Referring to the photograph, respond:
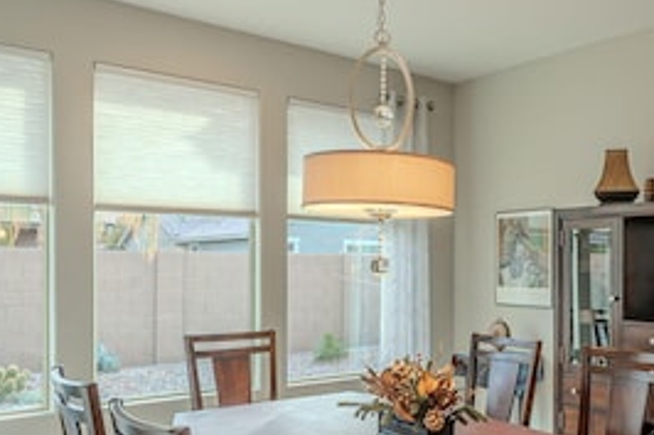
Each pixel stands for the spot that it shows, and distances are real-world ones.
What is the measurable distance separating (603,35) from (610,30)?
0.32 feet

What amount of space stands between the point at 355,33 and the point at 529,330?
2.16m

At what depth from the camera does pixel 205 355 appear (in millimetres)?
3473

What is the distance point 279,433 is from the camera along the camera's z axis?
2.58 m

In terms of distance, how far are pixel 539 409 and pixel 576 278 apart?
3.63 ft

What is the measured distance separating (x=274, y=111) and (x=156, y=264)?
1154 millimetres

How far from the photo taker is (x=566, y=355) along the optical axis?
11.7 ft

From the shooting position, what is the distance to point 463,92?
5.21 metres

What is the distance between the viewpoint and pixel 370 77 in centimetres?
485

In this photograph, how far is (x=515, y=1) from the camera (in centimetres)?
360

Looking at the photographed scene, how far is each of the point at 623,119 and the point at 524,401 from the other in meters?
1.95

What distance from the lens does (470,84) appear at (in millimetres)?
5139

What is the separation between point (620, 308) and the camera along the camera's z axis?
333 cm

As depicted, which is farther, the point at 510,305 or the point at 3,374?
the point at 510,305

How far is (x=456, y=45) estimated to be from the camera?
4406 millimetres

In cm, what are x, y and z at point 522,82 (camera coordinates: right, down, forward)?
(134, -92, 465)

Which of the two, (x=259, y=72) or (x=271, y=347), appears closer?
(x=271, y=347)

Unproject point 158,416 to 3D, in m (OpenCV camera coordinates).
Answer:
(-0.88, 1.11, 4.14)

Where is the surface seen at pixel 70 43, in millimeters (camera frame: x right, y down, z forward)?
(-1228, -869, 4045)

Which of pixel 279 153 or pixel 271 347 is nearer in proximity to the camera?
pixel 271 347

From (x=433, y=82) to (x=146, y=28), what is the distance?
6.51 feet
